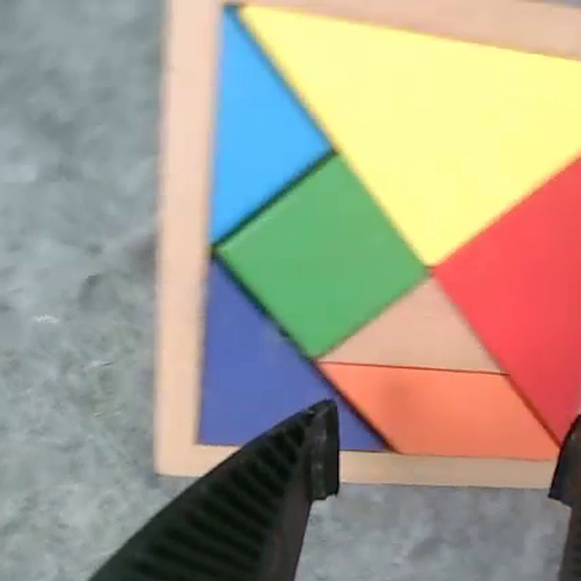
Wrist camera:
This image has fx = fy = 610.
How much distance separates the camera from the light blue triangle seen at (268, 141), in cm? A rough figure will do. 15
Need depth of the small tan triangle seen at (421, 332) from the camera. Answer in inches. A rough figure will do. 7
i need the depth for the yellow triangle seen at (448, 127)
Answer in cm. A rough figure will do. 16
